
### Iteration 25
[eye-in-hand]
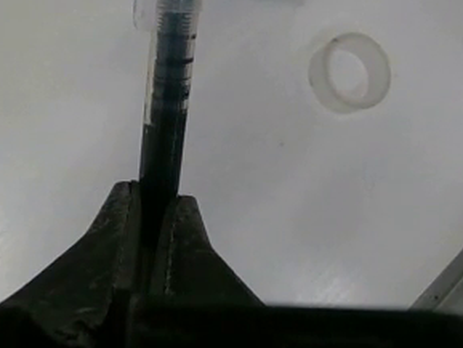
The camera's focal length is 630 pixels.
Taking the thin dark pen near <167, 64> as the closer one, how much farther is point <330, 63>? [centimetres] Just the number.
29.1
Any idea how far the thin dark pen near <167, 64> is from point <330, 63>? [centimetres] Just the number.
30.6
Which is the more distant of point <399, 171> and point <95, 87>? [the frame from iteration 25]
point <399, 171>
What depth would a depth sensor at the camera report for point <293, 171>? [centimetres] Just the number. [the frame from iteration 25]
40.9

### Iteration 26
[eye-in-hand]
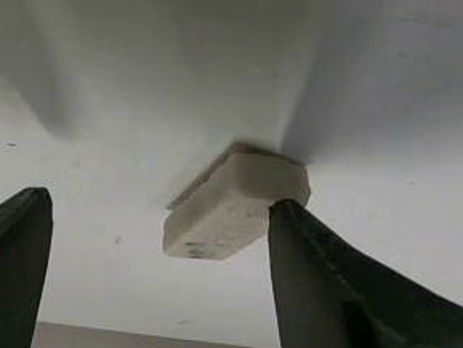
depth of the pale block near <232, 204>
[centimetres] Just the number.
15.6
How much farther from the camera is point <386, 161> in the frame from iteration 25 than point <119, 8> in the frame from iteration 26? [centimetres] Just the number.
32.1
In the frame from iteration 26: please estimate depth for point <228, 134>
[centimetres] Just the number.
14.8
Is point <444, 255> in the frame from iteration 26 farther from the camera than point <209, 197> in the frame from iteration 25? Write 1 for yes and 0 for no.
0
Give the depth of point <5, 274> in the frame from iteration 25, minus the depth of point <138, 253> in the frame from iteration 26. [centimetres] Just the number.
9.9
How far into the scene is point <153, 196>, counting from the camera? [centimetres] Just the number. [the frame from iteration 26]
19.0
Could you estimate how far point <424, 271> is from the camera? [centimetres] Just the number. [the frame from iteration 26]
22.5
